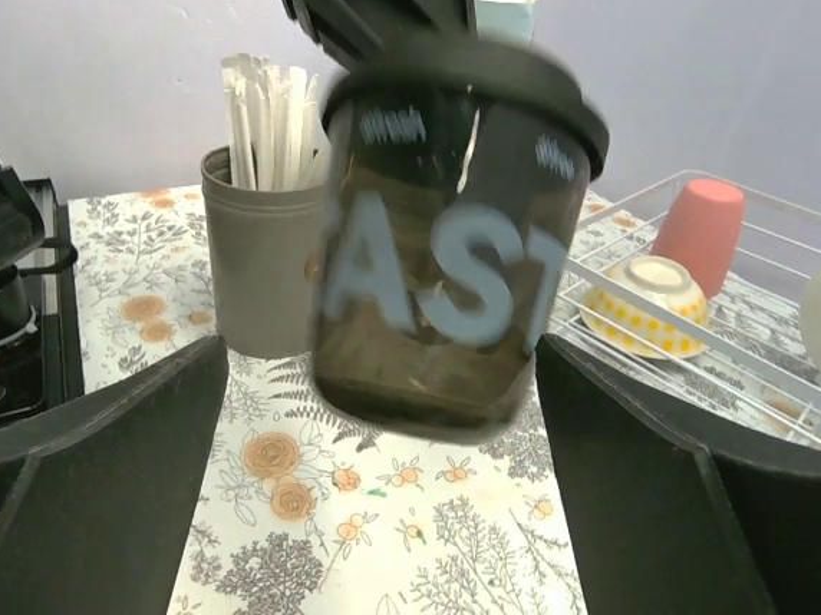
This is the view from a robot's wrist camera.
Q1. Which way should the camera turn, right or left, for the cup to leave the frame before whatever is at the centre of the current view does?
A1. Right.

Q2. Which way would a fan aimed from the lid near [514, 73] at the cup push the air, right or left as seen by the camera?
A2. Left.

